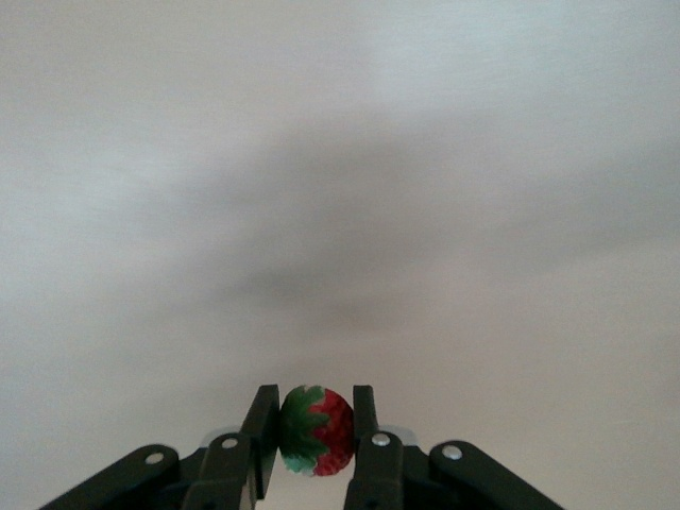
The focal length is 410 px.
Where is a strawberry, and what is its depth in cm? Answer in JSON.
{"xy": [317, 419], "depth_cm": 13.7}
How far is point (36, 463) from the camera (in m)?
0.420
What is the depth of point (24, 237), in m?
0.318
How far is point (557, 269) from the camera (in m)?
0.265
